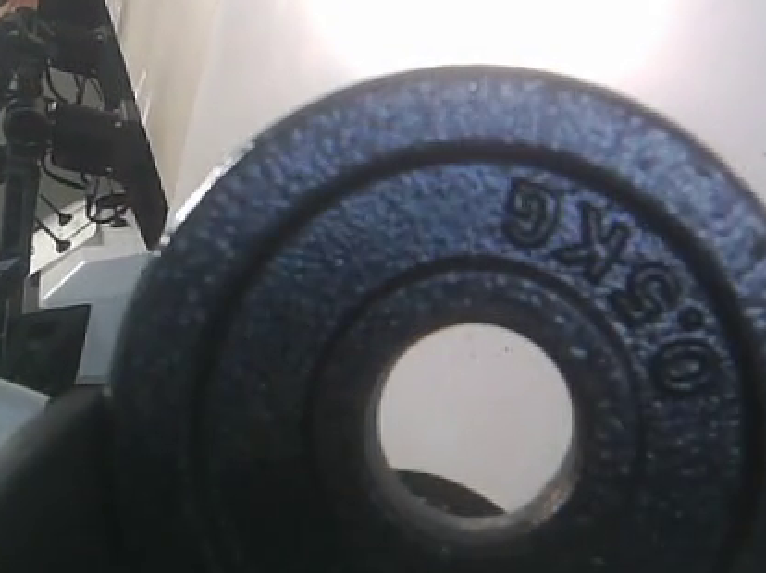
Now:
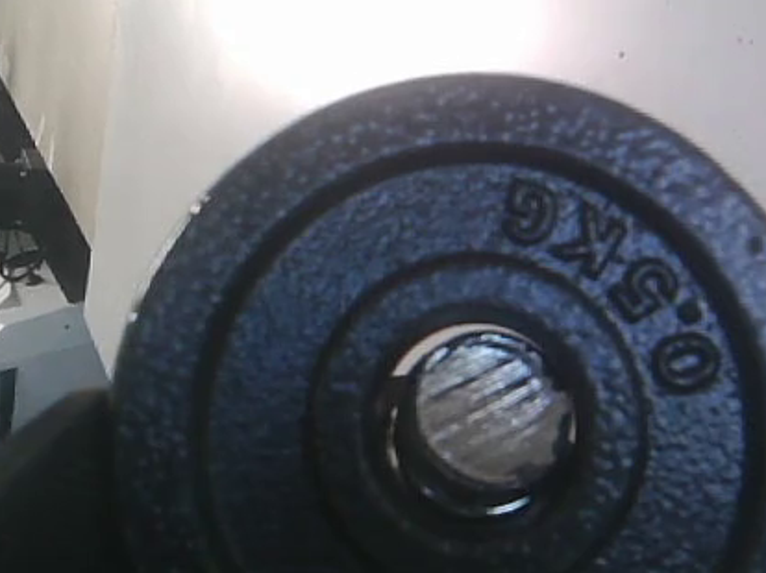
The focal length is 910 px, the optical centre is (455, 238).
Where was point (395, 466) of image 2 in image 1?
moved
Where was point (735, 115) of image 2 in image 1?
hidden
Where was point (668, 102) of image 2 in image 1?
hidden
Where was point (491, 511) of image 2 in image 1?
moved
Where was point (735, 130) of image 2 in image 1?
hidden
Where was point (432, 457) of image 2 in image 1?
moved
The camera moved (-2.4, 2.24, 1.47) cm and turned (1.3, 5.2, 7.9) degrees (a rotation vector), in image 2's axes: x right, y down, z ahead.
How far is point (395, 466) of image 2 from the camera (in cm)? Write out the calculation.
Match in image 1: it moved, so can't triangulate
Depth ≈ 8.7 cm
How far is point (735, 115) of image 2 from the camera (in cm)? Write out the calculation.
Match in image 1: hidden, so can't triangulate
Depth ≈ 27.5 cm
